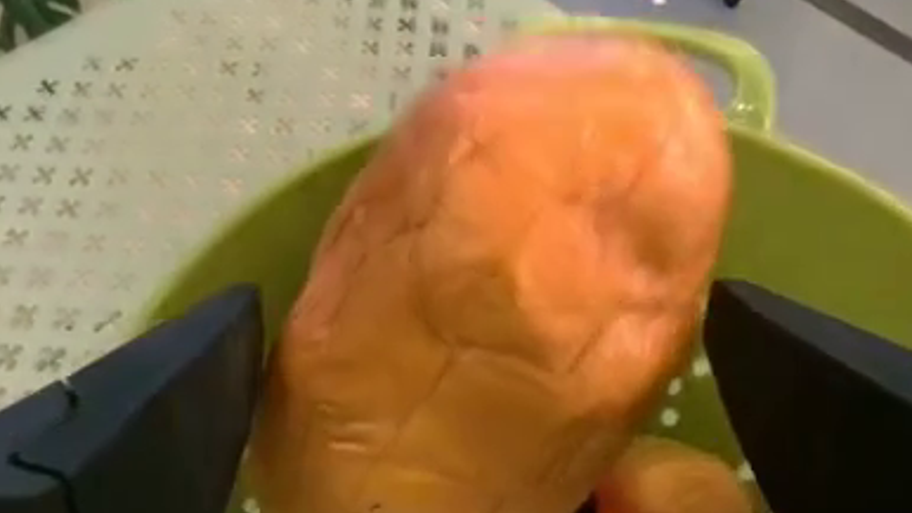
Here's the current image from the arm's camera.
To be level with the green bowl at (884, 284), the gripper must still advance 0.025 m.
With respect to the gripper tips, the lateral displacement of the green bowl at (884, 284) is 0.071 m to the right.
